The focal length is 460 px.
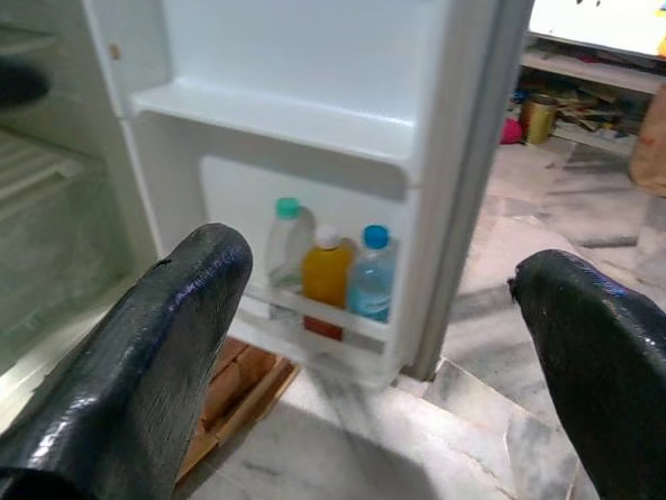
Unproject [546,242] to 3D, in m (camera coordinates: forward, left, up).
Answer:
(1.366, -0.650, 0.024)

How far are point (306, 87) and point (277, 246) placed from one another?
0.20m

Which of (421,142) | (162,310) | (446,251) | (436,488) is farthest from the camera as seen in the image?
(436,488)

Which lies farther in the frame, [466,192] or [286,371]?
[286,371]

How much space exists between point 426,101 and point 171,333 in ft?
1.11

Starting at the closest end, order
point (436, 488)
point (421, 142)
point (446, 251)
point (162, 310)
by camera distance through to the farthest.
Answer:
1. point (162, 310)
2. point (421, 142)
3. point (446, 251)
4. point (436, 488)

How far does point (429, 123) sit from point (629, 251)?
50.41 inches

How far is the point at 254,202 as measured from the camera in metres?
0.55

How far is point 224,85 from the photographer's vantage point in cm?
48.0

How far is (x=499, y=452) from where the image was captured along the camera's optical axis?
86.1 centimetres

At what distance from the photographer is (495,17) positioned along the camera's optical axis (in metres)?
0.36

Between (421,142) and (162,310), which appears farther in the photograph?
(421,142)

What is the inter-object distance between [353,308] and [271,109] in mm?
238

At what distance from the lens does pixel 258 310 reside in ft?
2.02

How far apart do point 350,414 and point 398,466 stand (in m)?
0.13

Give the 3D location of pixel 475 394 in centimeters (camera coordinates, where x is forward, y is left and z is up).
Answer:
(95.2, -30.1, -30.6)

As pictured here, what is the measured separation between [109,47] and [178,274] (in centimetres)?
46.6

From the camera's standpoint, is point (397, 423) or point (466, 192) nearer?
point (466, 192)

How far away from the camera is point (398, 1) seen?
14.96 inches

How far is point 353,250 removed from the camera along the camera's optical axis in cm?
51.9

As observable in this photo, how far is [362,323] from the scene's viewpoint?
53.0 cm

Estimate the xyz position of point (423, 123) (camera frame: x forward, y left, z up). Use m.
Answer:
(0.372, -0.075, 0.104)

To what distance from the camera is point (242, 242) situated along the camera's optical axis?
0.11 meters
